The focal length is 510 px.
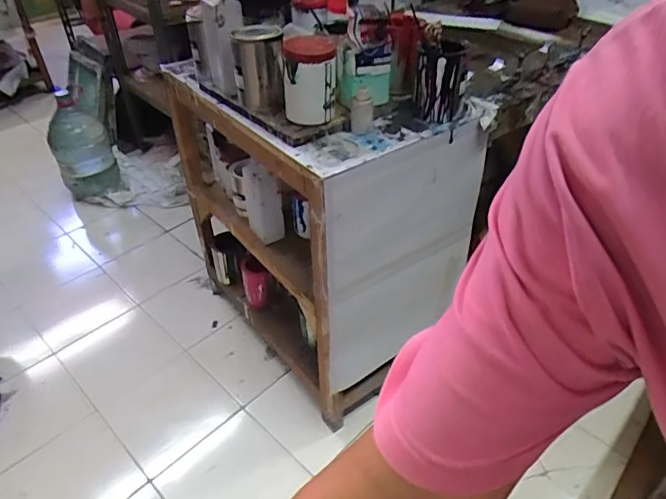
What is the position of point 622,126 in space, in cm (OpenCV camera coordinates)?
(11.7, -5.0, 20.8)

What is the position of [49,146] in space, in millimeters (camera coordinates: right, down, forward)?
(-1190, -432, 2153)

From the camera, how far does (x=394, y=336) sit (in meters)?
1.346

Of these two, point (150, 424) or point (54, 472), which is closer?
point (54, 472)

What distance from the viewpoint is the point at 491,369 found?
0.257 metres

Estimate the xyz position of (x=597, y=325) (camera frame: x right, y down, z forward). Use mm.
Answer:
(118, 34, 230)

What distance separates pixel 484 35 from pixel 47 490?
5.936 feet

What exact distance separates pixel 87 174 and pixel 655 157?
2506mm

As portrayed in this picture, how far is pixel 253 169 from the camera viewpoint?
50.57 inches

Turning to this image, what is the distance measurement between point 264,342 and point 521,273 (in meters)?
1.491

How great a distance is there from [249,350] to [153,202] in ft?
3.416

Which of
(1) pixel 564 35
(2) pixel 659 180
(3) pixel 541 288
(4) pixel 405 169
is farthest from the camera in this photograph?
(1) pixel 564 35

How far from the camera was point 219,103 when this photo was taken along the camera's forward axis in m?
1.190

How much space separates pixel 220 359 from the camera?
1.660m

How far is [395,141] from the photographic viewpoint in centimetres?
104.1

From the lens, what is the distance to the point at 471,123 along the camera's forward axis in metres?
1.109

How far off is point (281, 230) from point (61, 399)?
0.861m

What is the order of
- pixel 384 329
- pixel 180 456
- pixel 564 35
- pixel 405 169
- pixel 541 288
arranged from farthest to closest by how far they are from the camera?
pixel 564 35 > pixel 180 456 > pixel 384 329 > pixel 405 169 > pixel 541 288

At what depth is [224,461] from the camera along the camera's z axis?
4.635ft

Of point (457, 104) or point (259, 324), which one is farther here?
point (259, 324)

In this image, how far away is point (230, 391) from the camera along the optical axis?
1.559 meters

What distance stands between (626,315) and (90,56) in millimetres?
2778

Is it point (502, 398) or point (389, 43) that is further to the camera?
point (389, 43)
